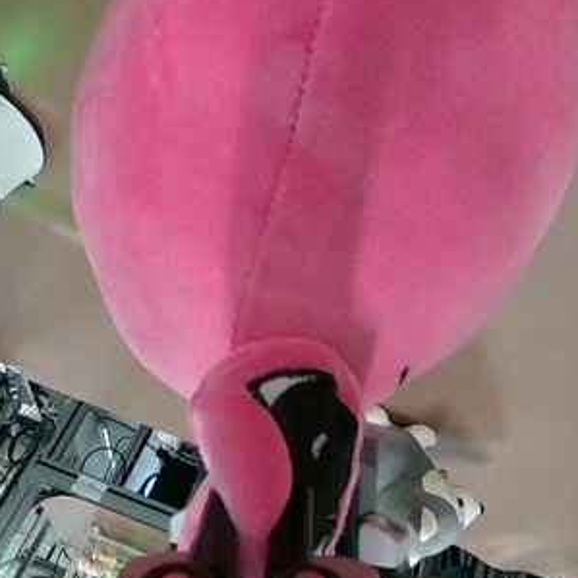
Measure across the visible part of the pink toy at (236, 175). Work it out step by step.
Actual size ~ 12.6 cm
Endpoints: (82, 76), (474, 328)
Size in pixels = sqrt((474 - 82)**2 + (328 - 76)**2) = 466 px
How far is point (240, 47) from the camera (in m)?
0.179
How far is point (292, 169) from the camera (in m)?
0.177
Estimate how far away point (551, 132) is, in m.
0.199
